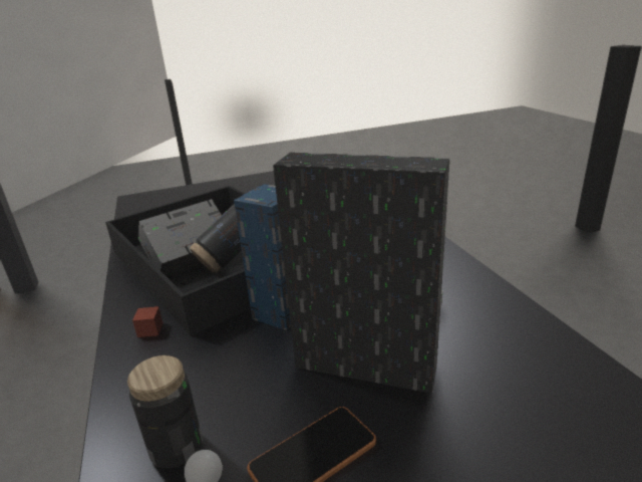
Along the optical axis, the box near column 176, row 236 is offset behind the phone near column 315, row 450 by 36.9 cm.
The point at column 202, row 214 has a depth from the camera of 95.4 cm.
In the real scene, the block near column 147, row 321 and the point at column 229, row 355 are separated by 15.1 cm, point to point.
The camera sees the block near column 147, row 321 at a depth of 75.2 cm.
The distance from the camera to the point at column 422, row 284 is 54.8 cm.
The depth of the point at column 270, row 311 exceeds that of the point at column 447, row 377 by 11.4 cm.
